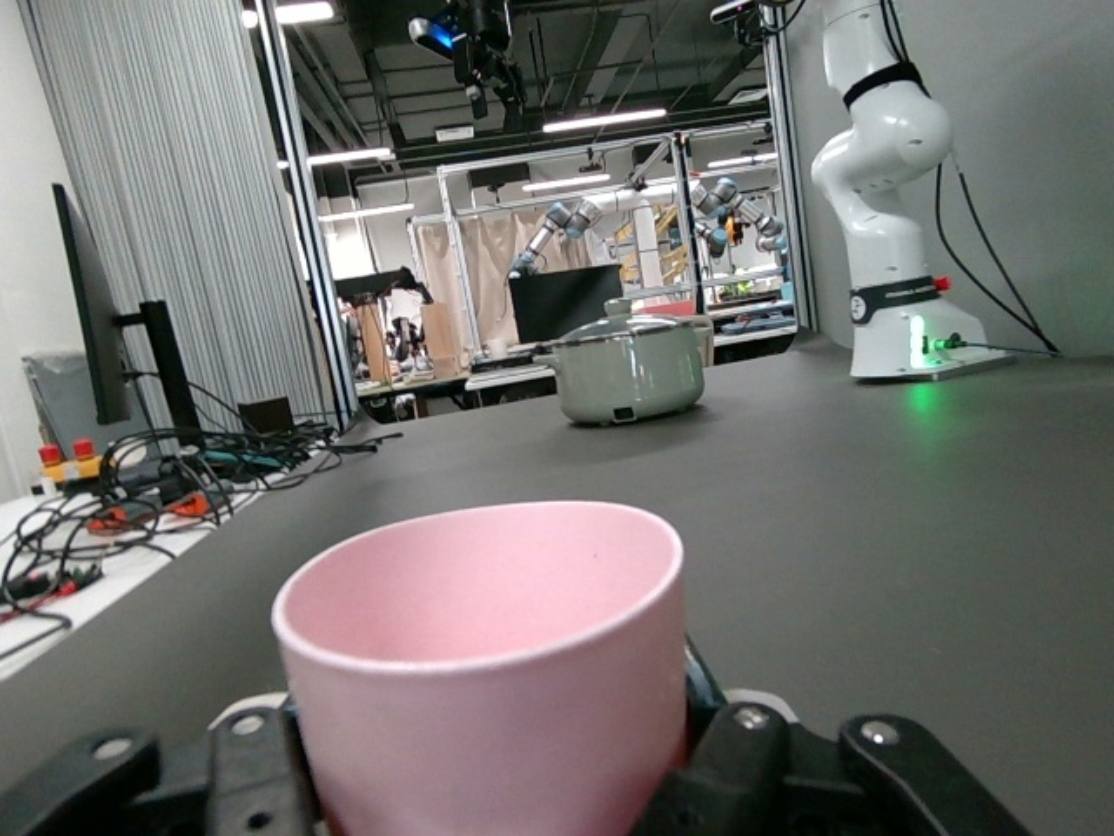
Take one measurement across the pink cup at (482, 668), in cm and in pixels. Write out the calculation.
True size ≈ 6.1 cm
Edge pixels: (286, 668), (683, 668)
Apparent size = 683 - 286 = 397 px
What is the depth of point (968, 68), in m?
1.043
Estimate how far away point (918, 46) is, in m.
1.130
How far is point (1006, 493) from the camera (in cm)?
48.7
